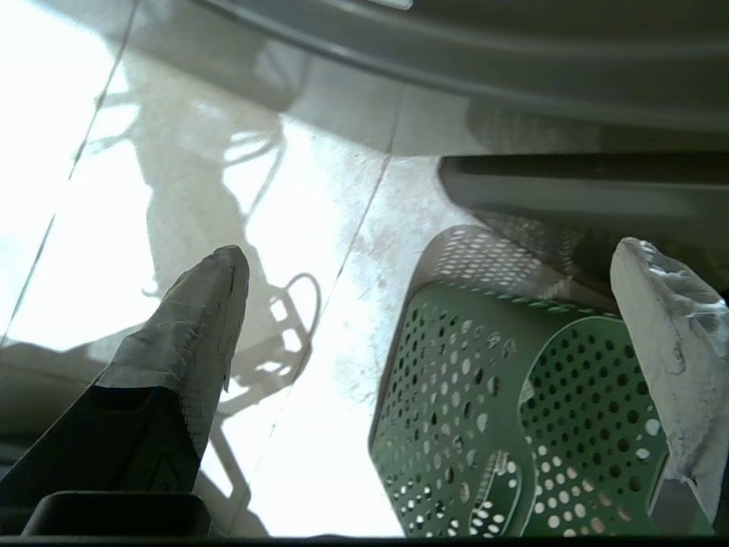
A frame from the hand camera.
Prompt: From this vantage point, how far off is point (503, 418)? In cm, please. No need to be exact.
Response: 46

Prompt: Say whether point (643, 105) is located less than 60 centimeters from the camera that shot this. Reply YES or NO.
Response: YES.

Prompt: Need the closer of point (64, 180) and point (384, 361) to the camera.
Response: point (64, 180)

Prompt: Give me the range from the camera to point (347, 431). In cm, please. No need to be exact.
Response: 74

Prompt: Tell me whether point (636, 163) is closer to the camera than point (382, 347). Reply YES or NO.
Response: YES.

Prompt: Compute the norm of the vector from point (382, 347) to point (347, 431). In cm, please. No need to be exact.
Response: 14

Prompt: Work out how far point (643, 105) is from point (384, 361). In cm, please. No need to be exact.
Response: 54

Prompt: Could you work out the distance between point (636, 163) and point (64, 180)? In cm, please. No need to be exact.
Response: 58

